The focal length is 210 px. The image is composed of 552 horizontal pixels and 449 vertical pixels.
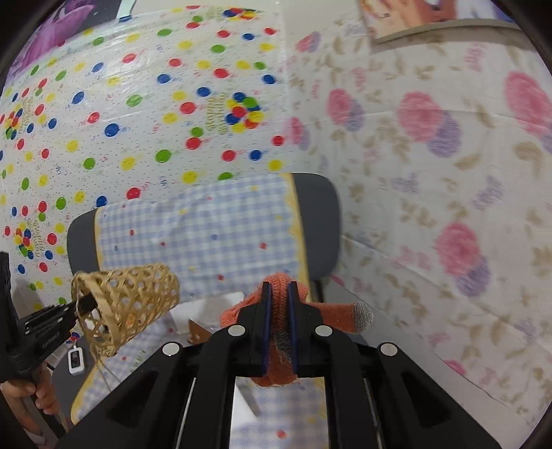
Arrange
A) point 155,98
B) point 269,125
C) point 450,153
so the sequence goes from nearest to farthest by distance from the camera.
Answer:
point 450,153 < point 155,98 < point 269,125

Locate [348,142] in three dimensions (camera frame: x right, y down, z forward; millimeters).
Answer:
(194, -257, 523)

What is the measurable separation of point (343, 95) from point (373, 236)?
40.0 cm

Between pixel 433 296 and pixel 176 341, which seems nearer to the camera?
pixel 433 296

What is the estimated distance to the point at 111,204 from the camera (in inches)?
18.37

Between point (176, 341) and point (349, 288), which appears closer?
point (176, 341)

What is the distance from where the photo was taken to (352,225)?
605mm

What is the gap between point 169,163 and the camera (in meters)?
0.596

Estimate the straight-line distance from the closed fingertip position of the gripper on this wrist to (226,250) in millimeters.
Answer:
393

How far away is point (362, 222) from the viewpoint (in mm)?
563

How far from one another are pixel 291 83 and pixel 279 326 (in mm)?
836

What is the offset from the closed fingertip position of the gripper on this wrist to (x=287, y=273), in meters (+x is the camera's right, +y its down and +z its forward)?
(0.022, 0.057, 0.394)

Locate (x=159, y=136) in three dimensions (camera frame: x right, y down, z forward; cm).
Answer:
(-38.3, -31.9, 55.0)

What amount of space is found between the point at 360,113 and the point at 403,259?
0.382m

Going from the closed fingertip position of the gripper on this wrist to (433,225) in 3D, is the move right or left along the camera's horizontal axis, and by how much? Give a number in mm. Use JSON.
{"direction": "right", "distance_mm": 323}

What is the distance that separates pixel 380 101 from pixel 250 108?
0.449 metres

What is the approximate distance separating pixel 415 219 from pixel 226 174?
59.2 cm

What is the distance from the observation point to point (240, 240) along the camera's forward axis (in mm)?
505

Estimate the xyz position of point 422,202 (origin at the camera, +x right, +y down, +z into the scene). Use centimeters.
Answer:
(30.5, -7.0, 37.3)

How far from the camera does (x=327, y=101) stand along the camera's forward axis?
0.538 m

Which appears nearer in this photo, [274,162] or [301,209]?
[301,209]

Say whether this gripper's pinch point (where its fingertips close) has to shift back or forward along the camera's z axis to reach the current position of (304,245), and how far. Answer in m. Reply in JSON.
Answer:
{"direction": "forward", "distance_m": 0.388}

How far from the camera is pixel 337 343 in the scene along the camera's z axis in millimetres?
64

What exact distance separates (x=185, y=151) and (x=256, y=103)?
302 millimetres

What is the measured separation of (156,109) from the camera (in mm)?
511

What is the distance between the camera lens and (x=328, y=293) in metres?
0.804

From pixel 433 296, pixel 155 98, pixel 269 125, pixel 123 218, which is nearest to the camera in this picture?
pixel 433 296
